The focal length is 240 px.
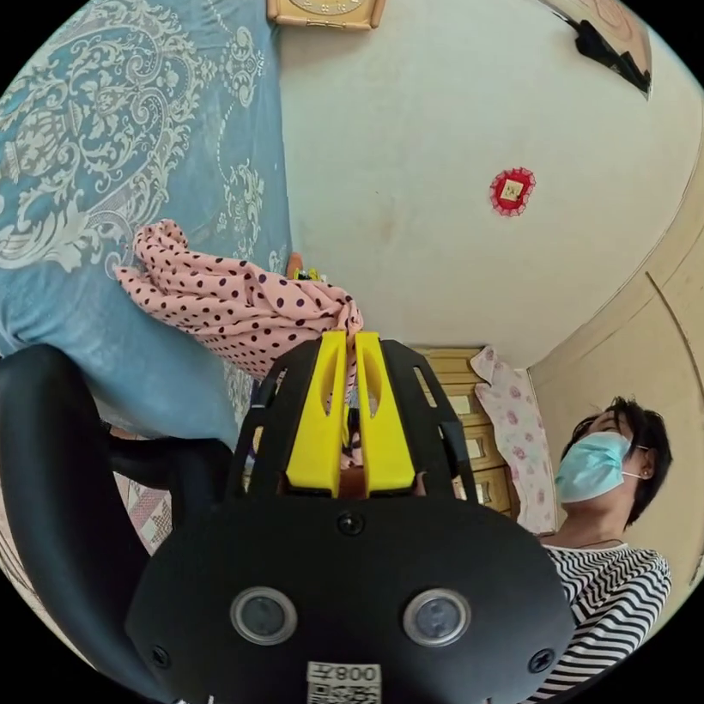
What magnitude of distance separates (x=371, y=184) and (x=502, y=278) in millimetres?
1309

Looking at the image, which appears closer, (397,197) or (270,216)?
(270,216)

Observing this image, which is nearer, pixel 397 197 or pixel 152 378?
pixel 152 378

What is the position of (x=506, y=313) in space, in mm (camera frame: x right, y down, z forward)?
(1529, -367, 2089)

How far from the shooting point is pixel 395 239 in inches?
57.19

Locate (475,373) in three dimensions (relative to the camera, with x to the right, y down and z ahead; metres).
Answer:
(1.388, 0.254, 2.514)

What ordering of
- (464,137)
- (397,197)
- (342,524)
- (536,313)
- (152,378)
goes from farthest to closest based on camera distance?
1. (536,313)
2. (397,197)
3. (464,137)
4. (152,378)
5. (342,524)

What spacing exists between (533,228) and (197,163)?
189.2 cm

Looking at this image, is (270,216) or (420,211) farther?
(420,211)

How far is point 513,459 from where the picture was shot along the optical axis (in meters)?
1.974

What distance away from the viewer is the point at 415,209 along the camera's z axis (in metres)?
1.254

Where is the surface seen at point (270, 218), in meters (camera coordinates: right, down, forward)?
(-0.365, -0.587, 0.933)

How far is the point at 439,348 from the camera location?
2.667m

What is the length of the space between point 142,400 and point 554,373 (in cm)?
386.8

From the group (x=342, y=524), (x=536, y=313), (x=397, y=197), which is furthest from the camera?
(x=536, y=313)

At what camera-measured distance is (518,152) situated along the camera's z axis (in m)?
0.844

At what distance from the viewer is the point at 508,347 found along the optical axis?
2660 mm

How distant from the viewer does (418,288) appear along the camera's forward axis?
185.7cm

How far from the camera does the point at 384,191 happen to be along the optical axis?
3.781 feet

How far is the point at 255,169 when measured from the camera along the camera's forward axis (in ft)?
2.202

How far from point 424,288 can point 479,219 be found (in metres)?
0.712

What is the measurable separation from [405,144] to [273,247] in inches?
33.37

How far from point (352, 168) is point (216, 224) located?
0.893 m
